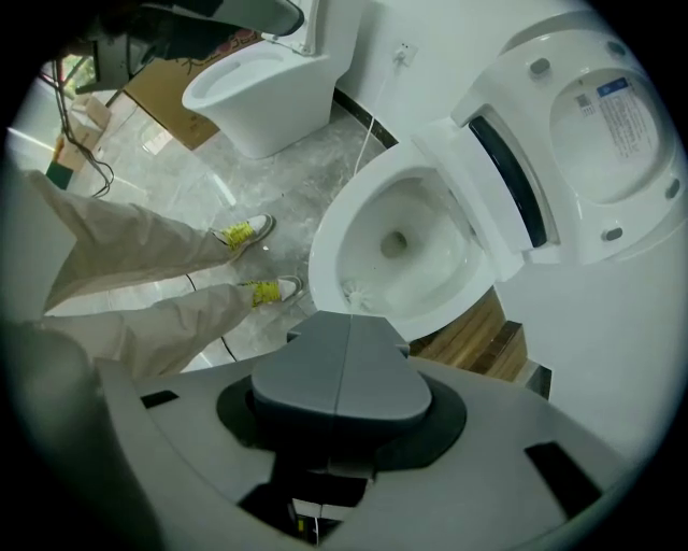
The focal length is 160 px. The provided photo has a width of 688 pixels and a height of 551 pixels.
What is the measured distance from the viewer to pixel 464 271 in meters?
0.361

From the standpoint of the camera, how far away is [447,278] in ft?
1.336

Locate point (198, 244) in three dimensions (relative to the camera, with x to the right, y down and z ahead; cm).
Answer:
(-43.5, -8.3, 39.0)

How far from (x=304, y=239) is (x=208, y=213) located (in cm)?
50.9

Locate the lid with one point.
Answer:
(645, 182)

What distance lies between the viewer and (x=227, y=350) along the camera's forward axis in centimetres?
66.3

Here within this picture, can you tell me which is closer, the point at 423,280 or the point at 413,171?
the point at 413,171

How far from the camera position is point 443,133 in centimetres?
25.6

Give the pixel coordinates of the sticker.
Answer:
(622, 99)

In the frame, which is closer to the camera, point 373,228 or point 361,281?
point 361,281

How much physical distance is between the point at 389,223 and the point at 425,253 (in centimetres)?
14.8

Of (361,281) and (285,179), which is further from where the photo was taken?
(285,179)

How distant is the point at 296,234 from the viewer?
26.41 inches

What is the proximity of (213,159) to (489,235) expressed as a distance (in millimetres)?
1181

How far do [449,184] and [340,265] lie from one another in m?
0.302

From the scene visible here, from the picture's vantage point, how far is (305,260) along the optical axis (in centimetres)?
67.7

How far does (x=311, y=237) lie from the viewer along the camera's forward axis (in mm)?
678

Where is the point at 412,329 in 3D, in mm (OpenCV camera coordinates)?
(142, 119, 313)

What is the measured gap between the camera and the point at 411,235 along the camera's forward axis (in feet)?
1.681
